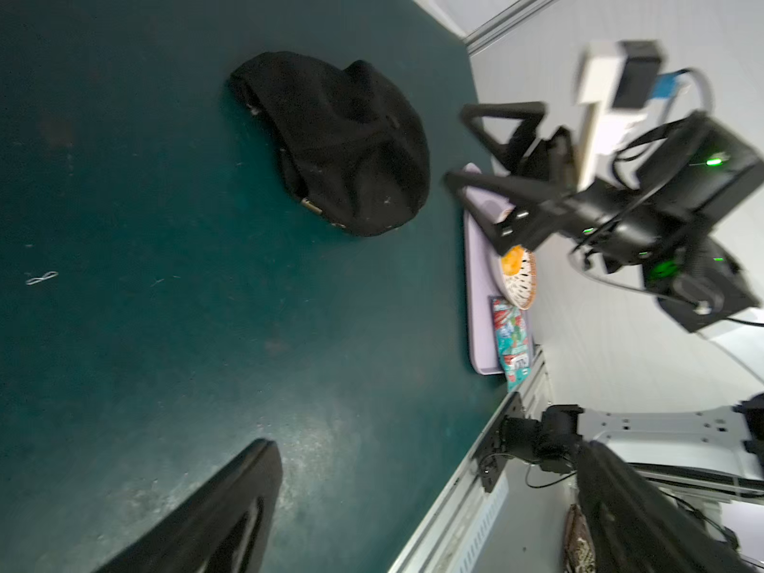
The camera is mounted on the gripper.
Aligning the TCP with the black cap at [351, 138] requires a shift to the left.
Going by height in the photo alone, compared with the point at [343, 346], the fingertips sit lower.
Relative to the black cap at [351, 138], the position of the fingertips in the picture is lower.
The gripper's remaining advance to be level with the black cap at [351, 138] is 10 in.
